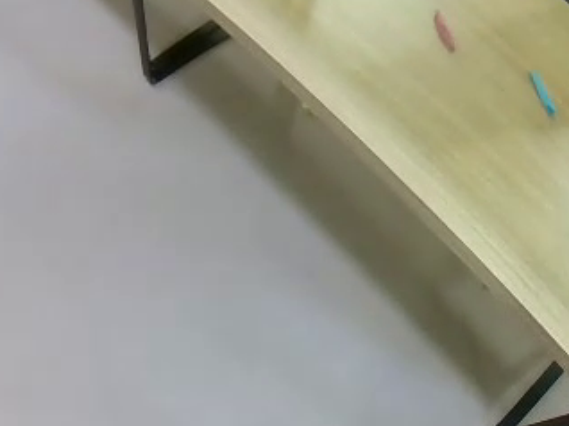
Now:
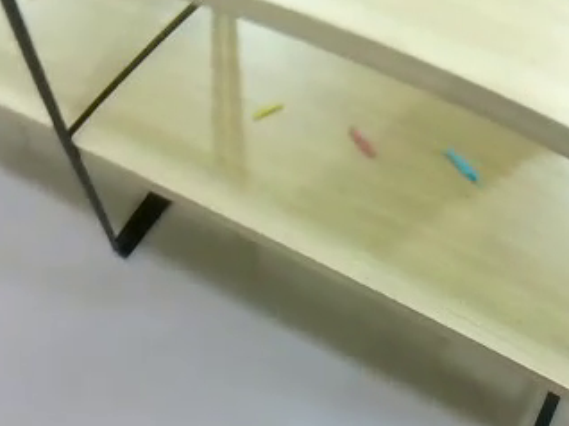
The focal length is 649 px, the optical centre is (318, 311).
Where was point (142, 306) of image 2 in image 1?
[153, 140]
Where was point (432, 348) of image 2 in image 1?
[441, 281]
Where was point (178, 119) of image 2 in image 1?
out of view
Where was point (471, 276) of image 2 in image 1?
[516, 210]
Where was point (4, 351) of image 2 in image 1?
out of view
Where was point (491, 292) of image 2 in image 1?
[531, 235]
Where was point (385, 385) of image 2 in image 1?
[380, 303]
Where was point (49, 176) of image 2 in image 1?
out of view
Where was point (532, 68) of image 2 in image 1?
out of view
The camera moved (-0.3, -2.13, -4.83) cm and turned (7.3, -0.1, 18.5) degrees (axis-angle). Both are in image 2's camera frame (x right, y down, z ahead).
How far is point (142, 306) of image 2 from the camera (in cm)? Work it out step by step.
Same point in image 1: (153, 140)
Lens distortion: too large to triangulate
Depth ≈ 54.9 cm
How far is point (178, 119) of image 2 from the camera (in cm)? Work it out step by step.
Same point in image 1: out of view, so can't triangulate
Depth ≈ 42.9 cm
